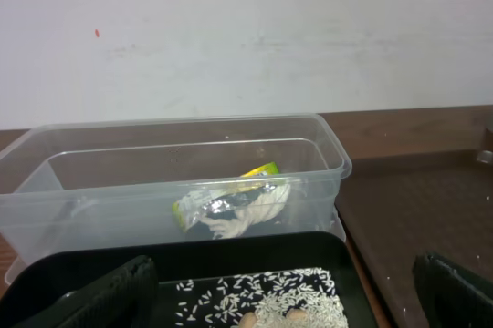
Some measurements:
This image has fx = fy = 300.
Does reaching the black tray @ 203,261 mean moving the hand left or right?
left
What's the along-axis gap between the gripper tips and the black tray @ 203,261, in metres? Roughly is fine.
roughly 0.13 m
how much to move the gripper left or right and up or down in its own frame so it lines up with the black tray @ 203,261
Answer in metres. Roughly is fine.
left: 0.07 m / down: 0.12 m
